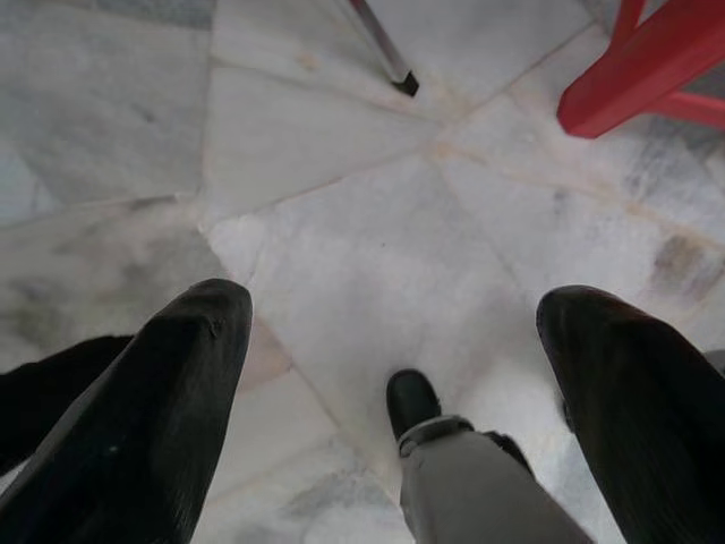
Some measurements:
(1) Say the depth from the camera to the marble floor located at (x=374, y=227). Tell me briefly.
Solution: Around 0.648m.
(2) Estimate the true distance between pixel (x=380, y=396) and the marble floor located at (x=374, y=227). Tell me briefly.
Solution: Just about 0.237m.
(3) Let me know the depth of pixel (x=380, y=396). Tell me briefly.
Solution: 0.640m.
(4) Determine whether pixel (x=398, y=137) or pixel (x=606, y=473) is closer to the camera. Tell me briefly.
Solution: I'd say pixel (x=606, y=473).
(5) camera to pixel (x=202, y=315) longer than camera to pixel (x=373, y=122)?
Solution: no
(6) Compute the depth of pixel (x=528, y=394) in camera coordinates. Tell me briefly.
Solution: Pixel (x=528, y=394) sits about 0.643m away.
